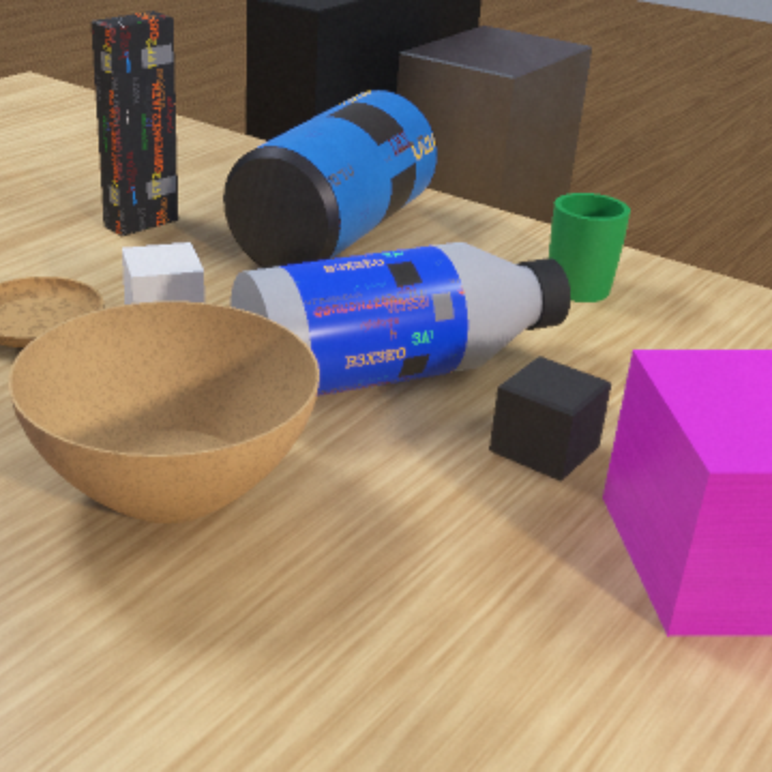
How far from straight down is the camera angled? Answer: 60 deg
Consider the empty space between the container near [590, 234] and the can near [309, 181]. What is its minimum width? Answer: 83 millimeters
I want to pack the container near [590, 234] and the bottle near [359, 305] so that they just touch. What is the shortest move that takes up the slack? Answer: 41 millimeters
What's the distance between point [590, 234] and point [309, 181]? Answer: 134 millimeters
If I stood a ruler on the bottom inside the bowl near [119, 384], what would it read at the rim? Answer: 42 millimeters
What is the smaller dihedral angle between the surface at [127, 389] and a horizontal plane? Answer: 53 deg
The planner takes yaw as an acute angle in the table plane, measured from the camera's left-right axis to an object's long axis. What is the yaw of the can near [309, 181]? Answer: 64 deg
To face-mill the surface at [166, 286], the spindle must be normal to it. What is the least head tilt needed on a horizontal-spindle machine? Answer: 1 deg
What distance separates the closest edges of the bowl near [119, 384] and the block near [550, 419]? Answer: 72 millimeters
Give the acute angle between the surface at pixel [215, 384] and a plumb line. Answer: 36 deg
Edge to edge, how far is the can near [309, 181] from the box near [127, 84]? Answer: 49 millimeters
